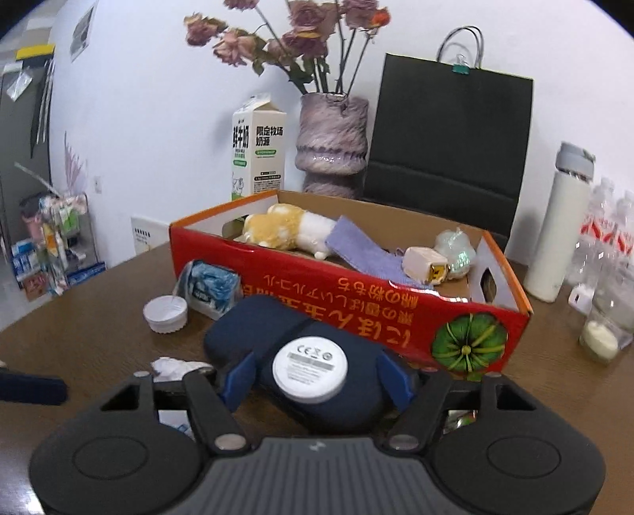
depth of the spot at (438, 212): 43.6 cm
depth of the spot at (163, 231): 94.8 cm
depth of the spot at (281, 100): 58.2 cm
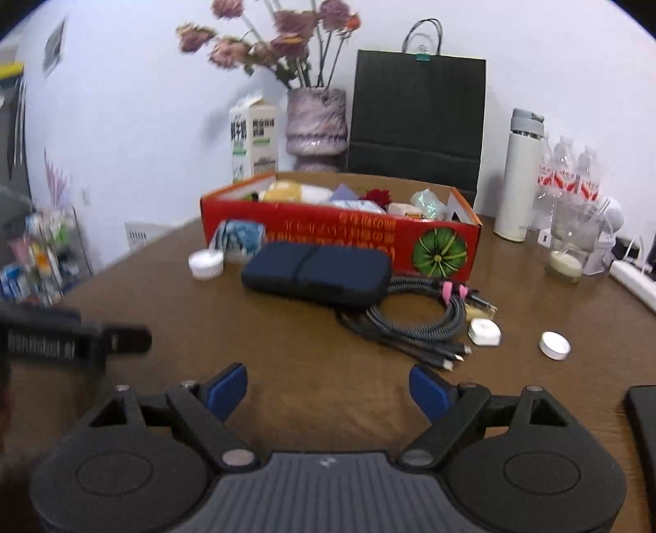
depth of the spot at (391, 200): 49.9 cm
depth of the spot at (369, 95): 48.5 cm
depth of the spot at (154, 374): 19.3 cm
